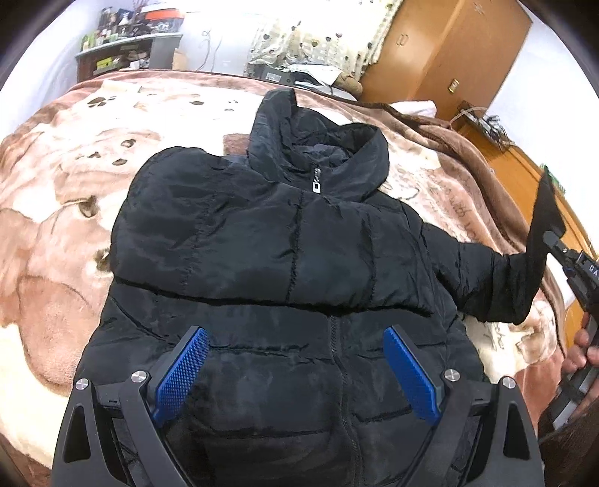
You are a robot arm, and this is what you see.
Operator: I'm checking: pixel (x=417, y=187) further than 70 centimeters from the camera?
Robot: no
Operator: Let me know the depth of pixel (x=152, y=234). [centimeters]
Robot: The camera is 19.2 centimeters from pixel (x=152, y=234).
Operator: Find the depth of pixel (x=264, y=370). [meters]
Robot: Pixel (x=264, y=370) sits about 0.175 meters away.
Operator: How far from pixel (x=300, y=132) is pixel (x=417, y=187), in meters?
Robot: It's about 0.354 meters.
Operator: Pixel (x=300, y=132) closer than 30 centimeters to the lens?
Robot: no
